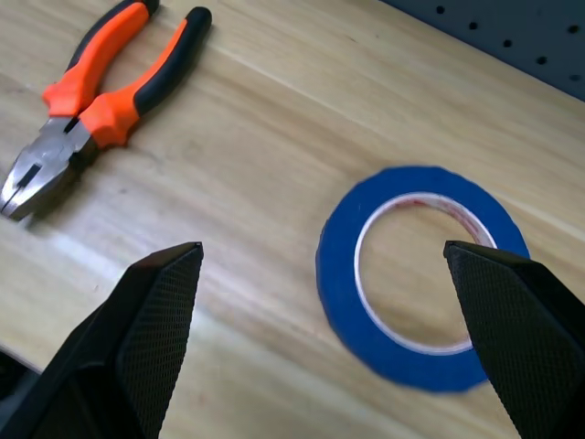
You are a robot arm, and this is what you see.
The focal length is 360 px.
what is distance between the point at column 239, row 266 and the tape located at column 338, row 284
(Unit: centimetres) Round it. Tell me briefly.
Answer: About 5 centimeters, straight-line.
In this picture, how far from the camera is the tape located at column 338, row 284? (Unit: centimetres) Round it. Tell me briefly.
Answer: Close to 18 centimeters.
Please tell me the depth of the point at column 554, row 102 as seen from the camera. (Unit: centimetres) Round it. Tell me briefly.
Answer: That's 25 centimeters.
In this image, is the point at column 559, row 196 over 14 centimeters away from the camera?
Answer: yes
